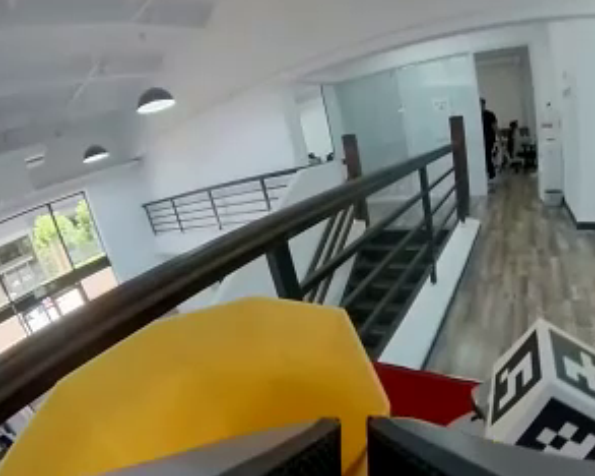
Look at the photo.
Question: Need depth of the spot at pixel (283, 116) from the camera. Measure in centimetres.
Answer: 426.2 cm, roughly.

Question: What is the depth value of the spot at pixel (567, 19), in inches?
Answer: It's 76.2 in away.

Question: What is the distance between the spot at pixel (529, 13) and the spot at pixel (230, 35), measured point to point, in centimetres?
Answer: 349.6 cm

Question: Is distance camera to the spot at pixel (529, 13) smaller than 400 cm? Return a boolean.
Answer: True

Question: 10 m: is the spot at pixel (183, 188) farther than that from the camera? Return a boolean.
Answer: False

